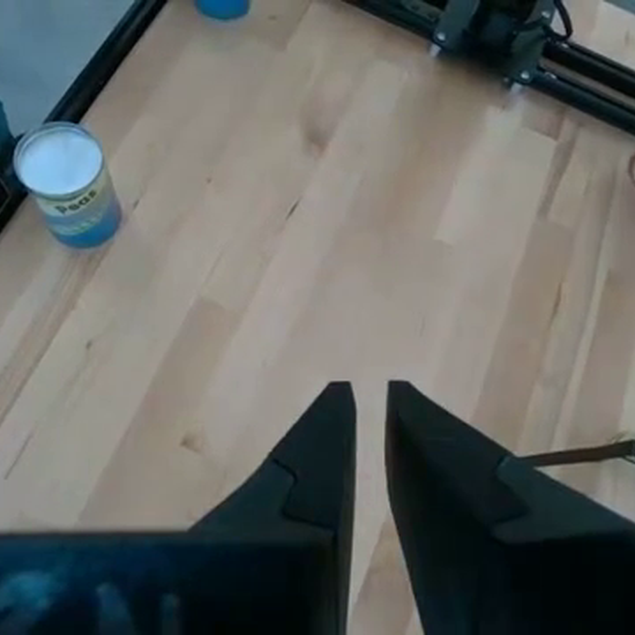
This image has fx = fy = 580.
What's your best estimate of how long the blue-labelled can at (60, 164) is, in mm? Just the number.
111
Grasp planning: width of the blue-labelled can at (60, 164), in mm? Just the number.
58
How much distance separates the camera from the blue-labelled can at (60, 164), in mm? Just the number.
460
